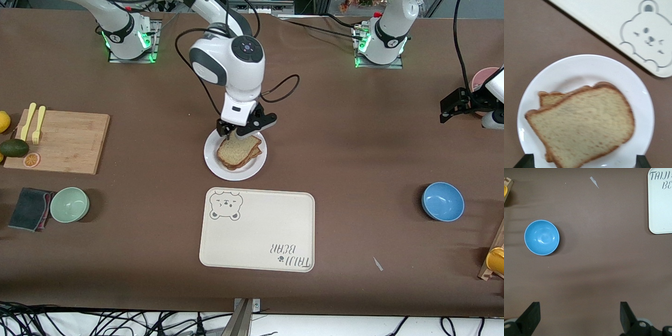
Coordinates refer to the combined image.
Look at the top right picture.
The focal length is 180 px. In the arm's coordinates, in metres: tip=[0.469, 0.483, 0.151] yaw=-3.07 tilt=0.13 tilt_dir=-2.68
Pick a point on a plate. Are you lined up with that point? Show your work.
Plate: at (588, 69)
Going straight down, the gripper lands at: (582, 132)
Offset right in the image ≈ 0.013 m
Offset up in the image ≈ 0.094 m
Image right, in the arm's axes = (cos(yaw), sin(yaw)) = (cos(-3.07), sin(-3.07)) = (-0.997, -0.072)
Image up, in the arm's axes = (-sin(yaw), cos(yaw)) = (0.072, -0.997)
Move = offset right × image right + offset up × image up = 0.013 × (-0.997, -0.072) + 0.094 × (0.072, -0.997) = (-0.006, -0.095) m
New position = tip + move = (0.469, 0.483) + (-0.006, -0.095) = (0.463, 0.388) m
Distance to move = √((-0.006)² + (-0.095)²) = 0.095 m
Lined up (within 0.02 m)? 0.095 ≥ 0.02, so no
